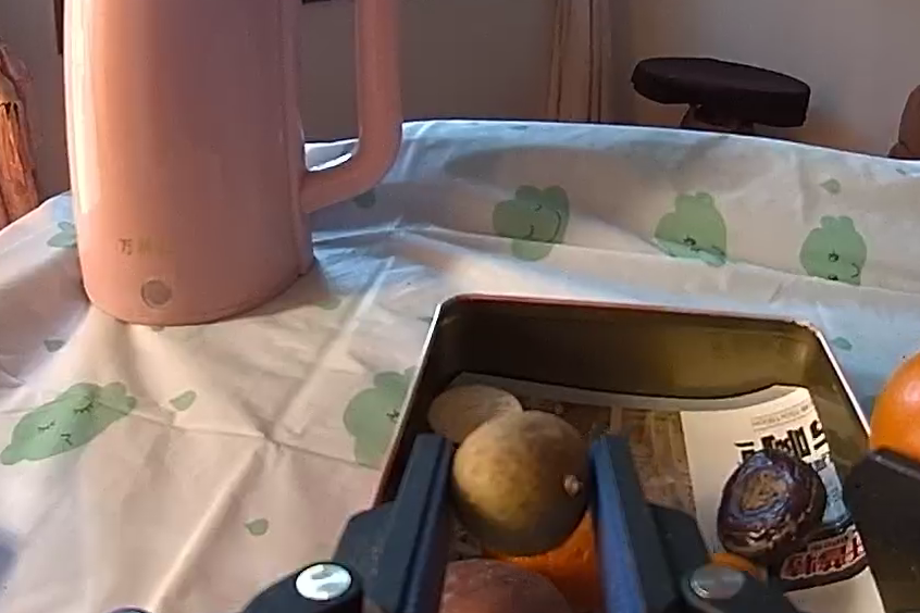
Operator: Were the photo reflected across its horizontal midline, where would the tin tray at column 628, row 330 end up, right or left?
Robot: right
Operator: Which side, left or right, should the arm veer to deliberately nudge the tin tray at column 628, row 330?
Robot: right
